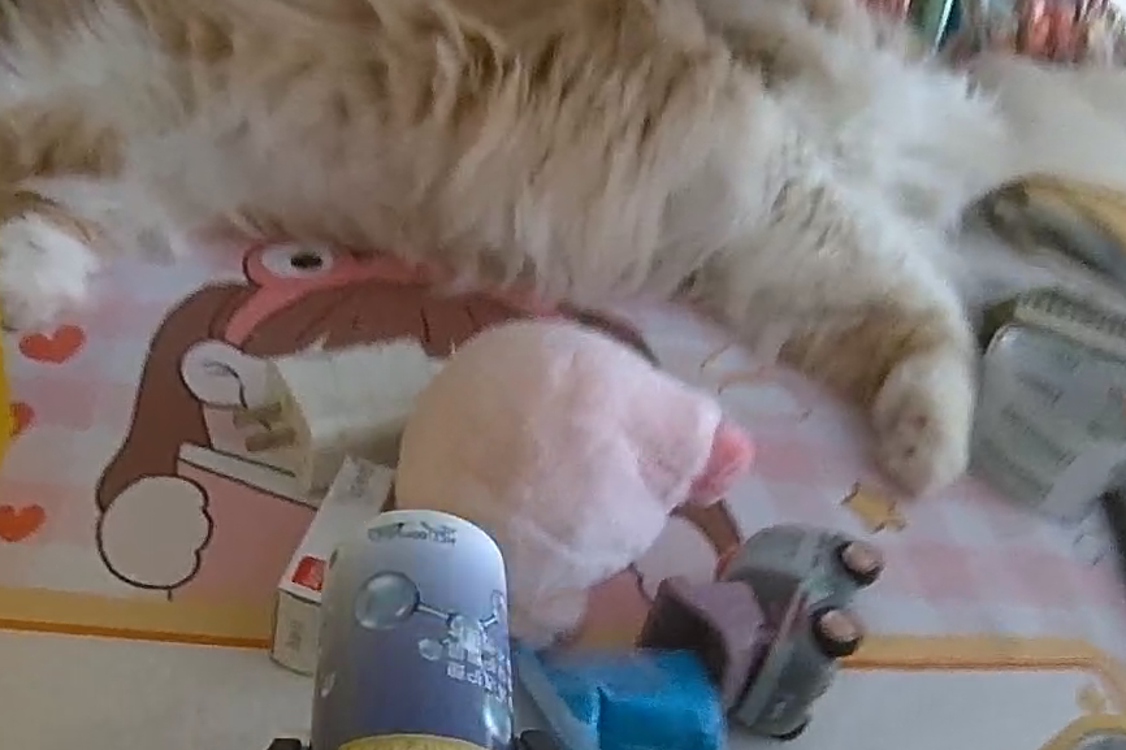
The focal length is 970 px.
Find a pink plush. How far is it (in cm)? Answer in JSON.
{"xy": [545, 458], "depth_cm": 22.3}
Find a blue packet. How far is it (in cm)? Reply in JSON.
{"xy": [636, 711], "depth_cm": 23.0}
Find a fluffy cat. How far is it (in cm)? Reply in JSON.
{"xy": [481, 144], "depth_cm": 35.0}
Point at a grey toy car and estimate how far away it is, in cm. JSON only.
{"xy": [780, 627], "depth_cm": 23.9}
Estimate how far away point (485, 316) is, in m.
0.384
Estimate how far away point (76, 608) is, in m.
0.256
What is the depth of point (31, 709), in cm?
23.2
